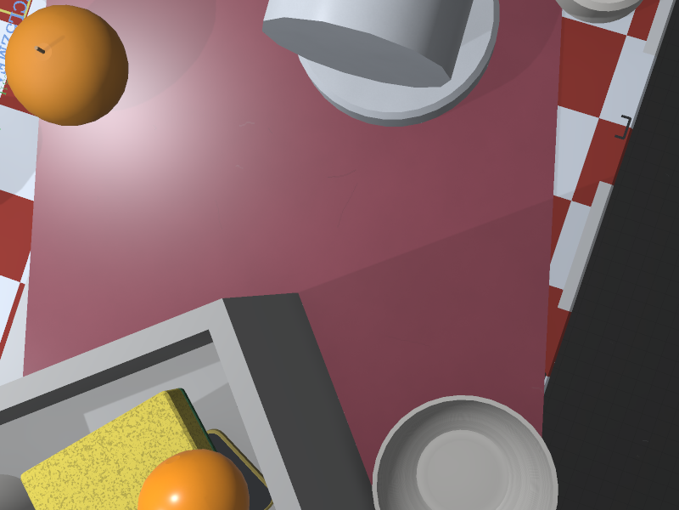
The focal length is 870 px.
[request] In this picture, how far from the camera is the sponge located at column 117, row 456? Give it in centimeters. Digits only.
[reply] 53.8
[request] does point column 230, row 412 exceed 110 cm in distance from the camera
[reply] No.
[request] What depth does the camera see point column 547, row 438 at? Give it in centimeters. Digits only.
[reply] 129.2
